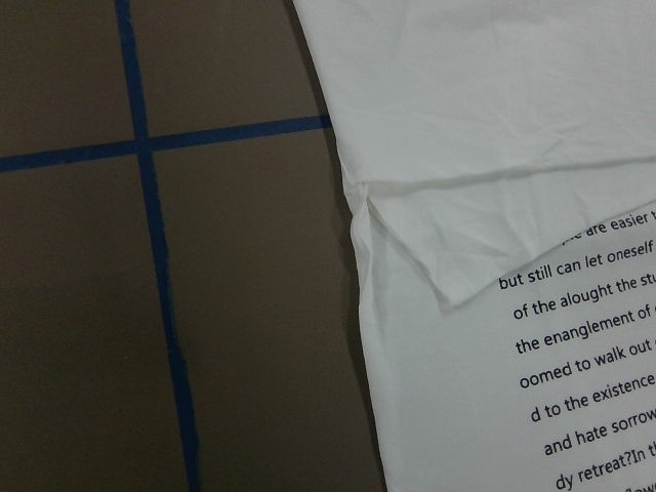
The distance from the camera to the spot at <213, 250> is 31 centimetres.
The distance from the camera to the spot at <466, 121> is 36 centimetres.
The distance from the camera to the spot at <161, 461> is 28 centimetres.
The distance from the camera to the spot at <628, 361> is 34 centimetres.
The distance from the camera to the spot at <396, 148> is 34 centimetres.
